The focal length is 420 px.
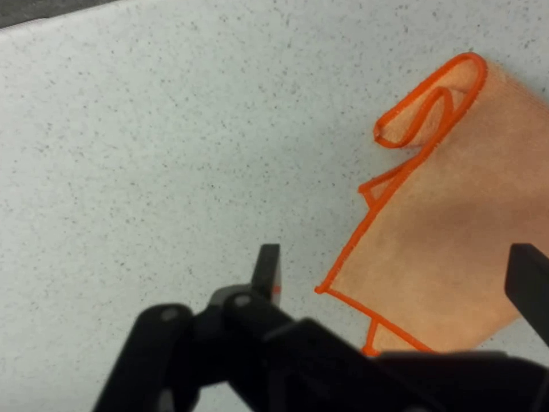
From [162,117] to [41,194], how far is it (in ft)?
0.35

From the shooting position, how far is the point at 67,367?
362 mm

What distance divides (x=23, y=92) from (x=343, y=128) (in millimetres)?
201

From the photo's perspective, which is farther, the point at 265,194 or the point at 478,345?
the point at 478,345

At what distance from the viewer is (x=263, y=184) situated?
0.28 metres

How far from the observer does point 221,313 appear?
0.378ft

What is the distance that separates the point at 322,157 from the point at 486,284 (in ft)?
0.49

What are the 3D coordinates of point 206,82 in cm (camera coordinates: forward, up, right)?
(25.9, 7.5, -4.1)

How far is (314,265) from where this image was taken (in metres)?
0.30

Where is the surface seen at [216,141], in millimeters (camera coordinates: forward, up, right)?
(273, 42, -37)

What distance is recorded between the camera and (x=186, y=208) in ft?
0.96

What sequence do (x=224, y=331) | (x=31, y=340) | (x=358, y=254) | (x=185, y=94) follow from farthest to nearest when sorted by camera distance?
1. (x=31, y=340)
2. (x=358, y=254)
3. (x=185, y=94)
4. (x=224, y=331)

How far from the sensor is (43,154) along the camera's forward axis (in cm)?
29.1

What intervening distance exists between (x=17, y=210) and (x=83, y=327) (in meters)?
0.10

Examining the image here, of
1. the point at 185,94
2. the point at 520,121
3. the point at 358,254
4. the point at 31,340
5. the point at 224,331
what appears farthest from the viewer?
the point at 31,340

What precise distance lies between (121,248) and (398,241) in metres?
0.20

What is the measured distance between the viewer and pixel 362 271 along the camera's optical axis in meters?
0.30

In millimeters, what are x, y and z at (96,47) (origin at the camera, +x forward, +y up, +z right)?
(260, 94, -105)

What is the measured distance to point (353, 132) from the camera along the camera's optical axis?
0.26 metres

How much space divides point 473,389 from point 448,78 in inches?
7.79

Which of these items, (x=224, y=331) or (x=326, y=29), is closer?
(x=224, y=331)

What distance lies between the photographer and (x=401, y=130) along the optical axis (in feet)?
0.83

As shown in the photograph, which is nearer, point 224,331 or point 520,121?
point 224,331
